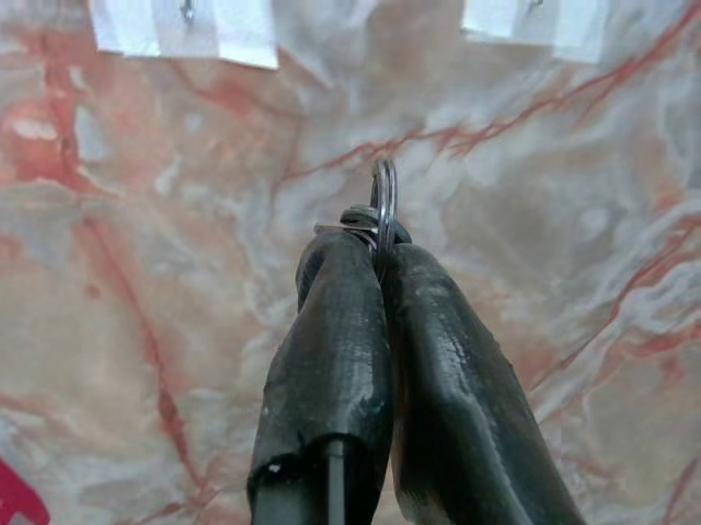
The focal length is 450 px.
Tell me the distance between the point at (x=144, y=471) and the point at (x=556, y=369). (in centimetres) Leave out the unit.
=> 42
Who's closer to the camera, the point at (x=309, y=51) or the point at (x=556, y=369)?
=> point at (x=309, y=51)
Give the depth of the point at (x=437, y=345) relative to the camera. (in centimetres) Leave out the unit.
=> 6
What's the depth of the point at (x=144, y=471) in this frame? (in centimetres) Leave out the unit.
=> 44
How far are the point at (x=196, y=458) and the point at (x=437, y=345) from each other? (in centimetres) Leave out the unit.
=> 45
